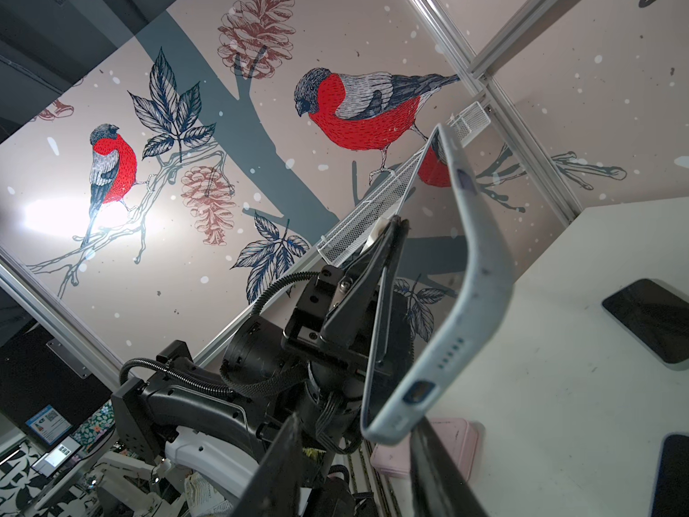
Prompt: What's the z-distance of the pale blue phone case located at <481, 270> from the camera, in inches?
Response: 2.5

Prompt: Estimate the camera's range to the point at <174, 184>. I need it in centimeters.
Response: 68.4

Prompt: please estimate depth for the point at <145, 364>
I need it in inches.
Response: 14.5

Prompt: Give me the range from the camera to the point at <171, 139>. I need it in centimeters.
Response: 67.8

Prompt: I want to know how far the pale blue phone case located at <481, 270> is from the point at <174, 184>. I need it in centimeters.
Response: 75.5

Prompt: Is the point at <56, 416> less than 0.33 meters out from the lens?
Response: No

